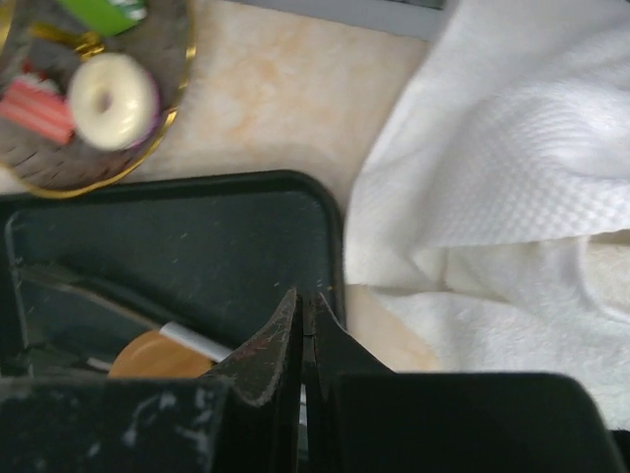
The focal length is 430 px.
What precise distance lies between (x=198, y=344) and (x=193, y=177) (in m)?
0.127

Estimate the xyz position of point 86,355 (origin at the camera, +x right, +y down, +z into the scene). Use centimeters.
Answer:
(-21.2, 11.0, 39.2)

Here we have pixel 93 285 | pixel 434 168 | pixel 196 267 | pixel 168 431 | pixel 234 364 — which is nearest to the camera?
pixel 168 431

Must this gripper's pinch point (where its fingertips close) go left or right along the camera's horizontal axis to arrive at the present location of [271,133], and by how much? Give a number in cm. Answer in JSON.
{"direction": "left", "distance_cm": 2.9}

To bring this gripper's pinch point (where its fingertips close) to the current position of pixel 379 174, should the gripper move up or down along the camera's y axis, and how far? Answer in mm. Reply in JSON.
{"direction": "up", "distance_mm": 60}

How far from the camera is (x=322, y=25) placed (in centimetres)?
28.9

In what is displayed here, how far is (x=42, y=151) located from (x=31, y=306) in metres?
0.153

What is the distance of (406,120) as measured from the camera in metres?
0.262

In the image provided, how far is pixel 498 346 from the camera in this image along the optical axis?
19.8 centimetres

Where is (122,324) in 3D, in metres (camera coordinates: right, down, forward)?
(-0.170, 0.078, 0.374)

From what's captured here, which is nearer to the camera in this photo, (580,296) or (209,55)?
(580,296)

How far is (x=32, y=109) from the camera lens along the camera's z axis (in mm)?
336

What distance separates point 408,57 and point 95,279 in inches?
12.37

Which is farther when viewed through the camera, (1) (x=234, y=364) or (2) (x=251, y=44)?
(2) (x=251, y=44)

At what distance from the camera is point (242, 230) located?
327 mm

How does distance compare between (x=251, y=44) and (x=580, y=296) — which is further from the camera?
(x=251, y=44)

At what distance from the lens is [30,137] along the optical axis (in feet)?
1.162

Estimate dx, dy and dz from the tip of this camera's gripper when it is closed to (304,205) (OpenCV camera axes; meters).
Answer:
(-0.004, -0.044, 0.160)

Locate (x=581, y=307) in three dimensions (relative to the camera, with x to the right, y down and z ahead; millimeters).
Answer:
(100, 27, 159)

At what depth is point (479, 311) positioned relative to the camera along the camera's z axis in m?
0.202

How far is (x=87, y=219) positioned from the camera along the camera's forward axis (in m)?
0.369

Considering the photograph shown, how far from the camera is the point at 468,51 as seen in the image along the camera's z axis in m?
0.238

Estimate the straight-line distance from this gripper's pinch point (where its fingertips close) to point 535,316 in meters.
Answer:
0.106

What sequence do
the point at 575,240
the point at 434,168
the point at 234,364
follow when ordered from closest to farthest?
1. the point at 234,364
2. the point at 575,240
3. the point at 434,168

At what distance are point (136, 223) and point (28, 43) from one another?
0.167 meters

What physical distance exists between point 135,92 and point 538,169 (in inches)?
10.40

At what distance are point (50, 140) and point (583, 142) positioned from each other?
0.379 m
